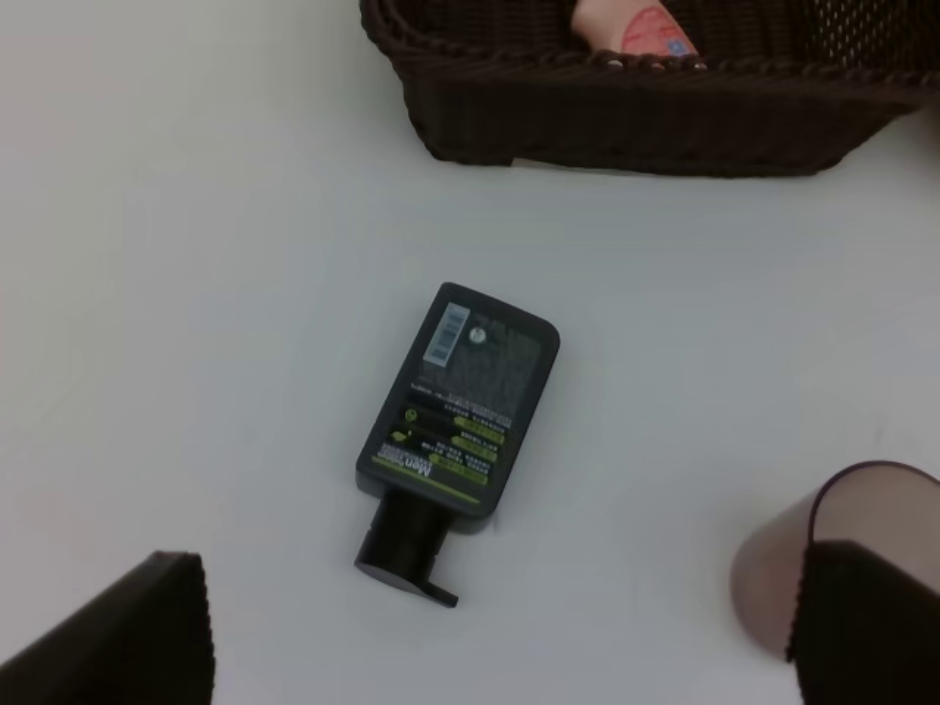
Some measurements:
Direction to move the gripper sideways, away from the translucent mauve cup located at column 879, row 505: left.
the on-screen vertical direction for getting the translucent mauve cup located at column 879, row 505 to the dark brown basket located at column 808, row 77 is up
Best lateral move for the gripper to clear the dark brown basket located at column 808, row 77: left.
